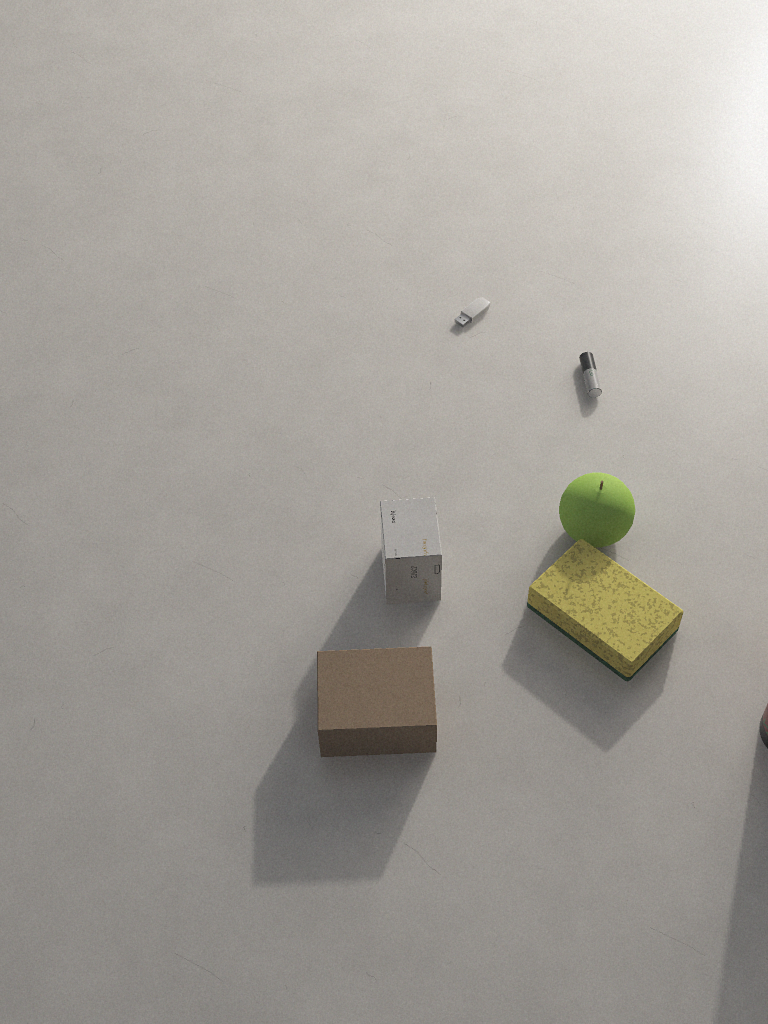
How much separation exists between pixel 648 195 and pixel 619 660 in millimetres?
627

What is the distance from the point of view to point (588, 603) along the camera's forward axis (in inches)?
45.35

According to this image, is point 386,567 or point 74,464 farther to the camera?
point 74,464

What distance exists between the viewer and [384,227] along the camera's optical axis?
1489 mm

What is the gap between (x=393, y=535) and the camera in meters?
1.149

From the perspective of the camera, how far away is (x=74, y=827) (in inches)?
42.15

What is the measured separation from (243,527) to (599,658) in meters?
0.348

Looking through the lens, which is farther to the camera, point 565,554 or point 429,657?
point 565,554

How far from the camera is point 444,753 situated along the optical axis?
1.104 meters

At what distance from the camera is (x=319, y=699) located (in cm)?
108.2

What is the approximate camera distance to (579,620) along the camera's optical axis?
1.142 metres

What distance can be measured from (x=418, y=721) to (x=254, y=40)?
1015 mm

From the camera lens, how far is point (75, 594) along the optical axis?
3.951 feet

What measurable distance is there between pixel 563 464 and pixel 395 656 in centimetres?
29.2

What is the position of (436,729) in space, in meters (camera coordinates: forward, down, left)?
(1.071, 0.174, -0.042)

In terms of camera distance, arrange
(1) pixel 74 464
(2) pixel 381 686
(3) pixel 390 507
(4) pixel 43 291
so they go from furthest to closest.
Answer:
(4) pixel 43 291
(1) pixel 74 464
(3) pixel 390 507
(2) pixel 381 686

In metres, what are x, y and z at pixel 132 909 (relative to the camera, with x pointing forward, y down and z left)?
(1.030, 0.305, 0.193)
